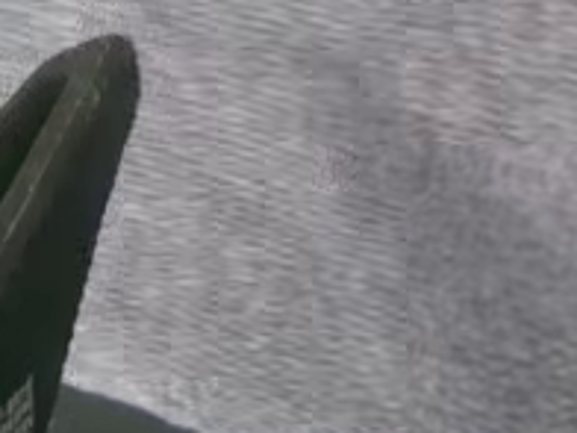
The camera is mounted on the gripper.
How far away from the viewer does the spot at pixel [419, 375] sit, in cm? It's roughly 16.9 cm from the lens.
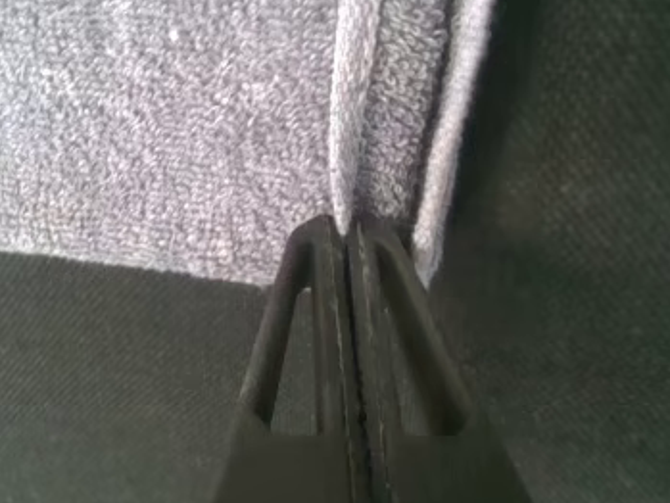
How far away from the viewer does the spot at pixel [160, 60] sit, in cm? It's roughly 12.1 cm from the lens.
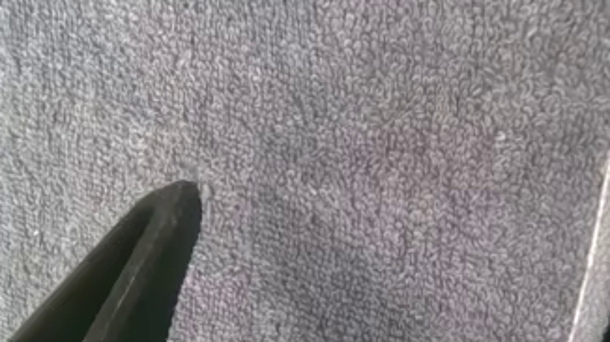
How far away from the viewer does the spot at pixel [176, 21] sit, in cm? It's roughly 14.5 cm from the lens.
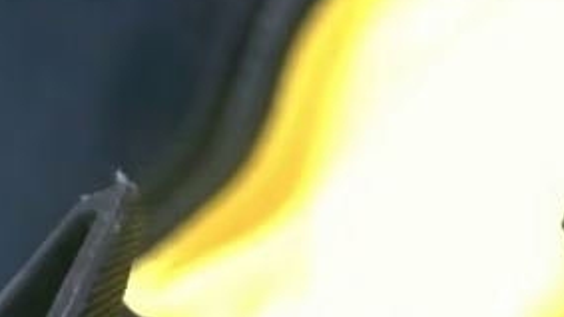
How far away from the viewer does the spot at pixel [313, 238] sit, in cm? It's roughly 21.7 cm from the lens.
